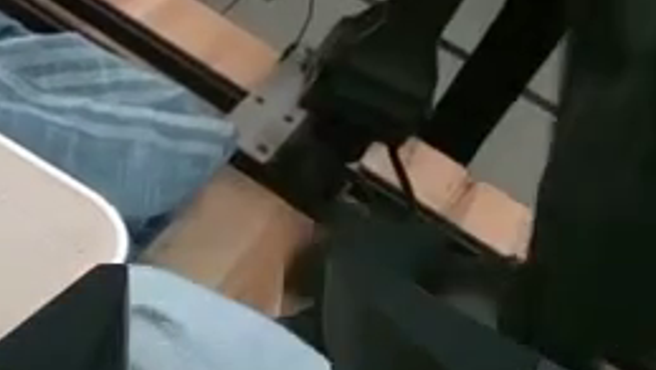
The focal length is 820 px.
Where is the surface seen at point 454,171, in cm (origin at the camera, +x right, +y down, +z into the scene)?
(11.2, -1.4, 80.0)

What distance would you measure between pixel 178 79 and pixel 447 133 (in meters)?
0.46

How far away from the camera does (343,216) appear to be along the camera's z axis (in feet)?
2.23

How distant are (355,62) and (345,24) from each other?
1.82 inches

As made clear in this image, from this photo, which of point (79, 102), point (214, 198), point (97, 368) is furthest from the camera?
point (214, 198)

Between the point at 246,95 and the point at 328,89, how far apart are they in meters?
0.15

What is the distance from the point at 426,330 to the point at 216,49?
712 millimetres

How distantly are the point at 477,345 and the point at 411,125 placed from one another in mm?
543

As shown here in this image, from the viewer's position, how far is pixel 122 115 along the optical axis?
0.49 metres

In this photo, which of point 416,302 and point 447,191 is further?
point 447,191

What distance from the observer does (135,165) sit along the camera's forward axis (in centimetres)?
48.8

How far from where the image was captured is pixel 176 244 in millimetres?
596

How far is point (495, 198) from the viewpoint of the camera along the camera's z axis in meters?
0.80

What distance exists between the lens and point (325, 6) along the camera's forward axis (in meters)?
2.55

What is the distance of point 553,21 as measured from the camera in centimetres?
99.2

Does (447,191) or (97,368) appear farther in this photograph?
(447,191)

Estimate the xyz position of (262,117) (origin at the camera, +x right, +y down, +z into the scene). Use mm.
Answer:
(-58, -58, 705)

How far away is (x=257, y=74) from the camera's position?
773 millimetres

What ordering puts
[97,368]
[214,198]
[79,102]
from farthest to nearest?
[214,198]
[79,102]
[97,368]

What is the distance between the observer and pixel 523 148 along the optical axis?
96.82 inches

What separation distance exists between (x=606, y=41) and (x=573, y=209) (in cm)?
4.6

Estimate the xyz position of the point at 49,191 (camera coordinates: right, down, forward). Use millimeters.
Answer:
(-108, 3, 307)
